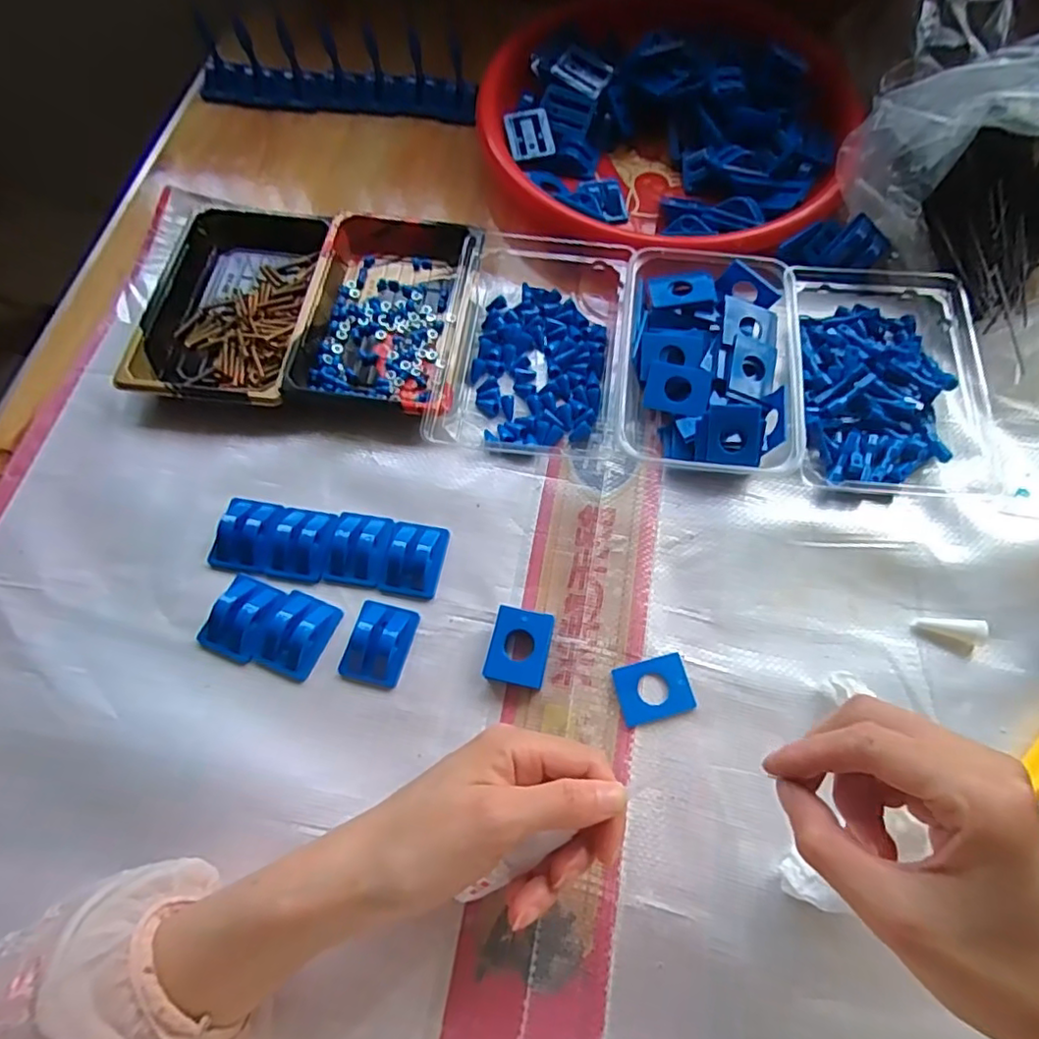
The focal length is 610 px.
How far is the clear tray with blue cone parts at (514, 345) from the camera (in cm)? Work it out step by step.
Opposite edges: (539, 237), (514, 453)
Actual span ~ 14.9 cm
Apparent span = sqrt((539 - 514)**2 + (453 - 237)**2) = 217 px
Distance from the camera = focal length * actual span / apparent span = 610 * 14.9 / 217 = 41.9 cm
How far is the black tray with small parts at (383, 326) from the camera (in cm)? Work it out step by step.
Opposite edges: (405, 221), (360, 399)
Actual span ~ 12.7 cm
Apparent span = sqrt((405 - 360)**2 + (399 - 221)**2) = 184 px
Distance from the camera = focal length * actual span / apparent span = 610 * 12.7 / 184 = 42.1 cm
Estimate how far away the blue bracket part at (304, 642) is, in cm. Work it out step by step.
Opposite edges: (315, 598), (274, 672)
Actual span ~ 4.8 cm
Apparent span = sqrt((315 - 274)**2 + (672 - 598)**2) = 85 px
Distance from the camera = focal length * actual span / apparent span = 610 * 4.8 / 85 = 34.4 cm
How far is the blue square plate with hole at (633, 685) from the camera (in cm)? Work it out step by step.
Opposite edges: (617, 700), (689, 679)
Actual span ~ 4.2 cm
Apparent span = sqrt((689 - 617)**2 + (700 - 679)**2) = 75 px
Distance from the camera = focal length * actual span / apparent span = 610 * 4.2 / 75 = 34.2 cm
